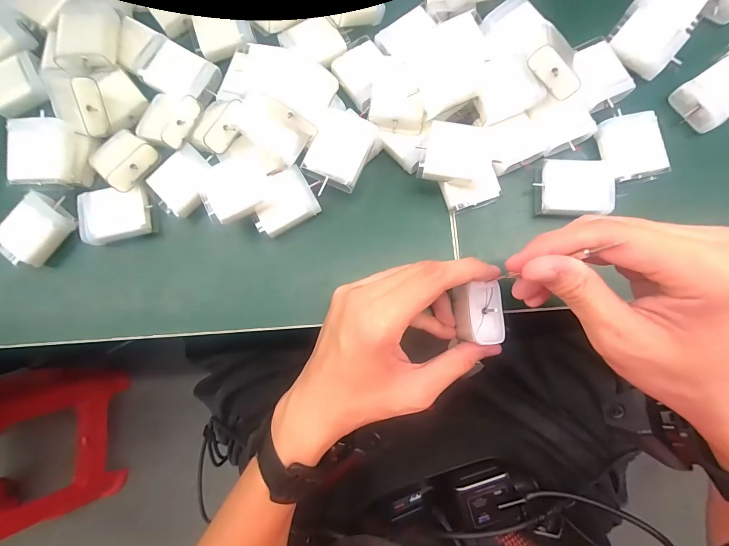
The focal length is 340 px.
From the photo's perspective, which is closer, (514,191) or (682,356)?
(682,356)

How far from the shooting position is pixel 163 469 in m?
1.12

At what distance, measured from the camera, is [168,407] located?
1.12m

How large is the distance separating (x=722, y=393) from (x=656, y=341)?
3.9cm

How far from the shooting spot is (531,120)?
0.27 m

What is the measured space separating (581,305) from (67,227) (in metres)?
0.37

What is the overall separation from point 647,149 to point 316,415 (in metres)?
0.32

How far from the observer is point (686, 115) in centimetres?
27.8

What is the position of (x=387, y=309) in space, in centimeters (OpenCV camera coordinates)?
(1.4, 2.1, 19.8)

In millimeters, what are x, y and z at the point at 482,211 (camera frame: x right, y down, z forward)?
(97, -50, 280)

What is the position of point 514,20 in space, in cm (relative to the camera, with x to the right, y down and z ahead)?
(12.2, -20.6, 27.8)

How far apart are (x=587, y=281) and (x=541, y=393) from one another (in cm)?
30.8

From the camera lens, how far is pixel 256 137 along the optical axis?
254 mm

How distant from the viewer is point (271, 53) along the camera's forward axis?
10.86 inches

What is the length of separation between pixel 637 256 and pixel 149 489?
4.740 feet

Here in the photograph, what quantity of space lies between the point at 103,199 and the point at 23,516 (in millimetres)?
985

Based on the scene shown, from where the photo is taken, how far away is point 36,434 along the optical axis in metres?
0.91

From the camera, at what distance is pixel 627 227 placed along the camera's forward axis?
15.7cm

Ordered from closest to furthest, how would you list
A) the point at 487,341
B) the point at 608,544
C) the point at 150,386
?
the point at 487,341
the point at 608,544
the point at 150,386

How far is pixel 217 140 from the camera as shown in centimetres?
25.3

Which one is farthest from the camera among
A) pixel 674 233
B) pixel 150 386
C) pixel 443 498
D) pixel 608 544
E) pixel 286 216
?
pixel 150 386

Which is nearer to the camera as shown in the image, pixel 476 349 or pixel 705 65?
pixel 476 349

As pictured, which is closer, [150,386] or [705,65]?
[705,65]
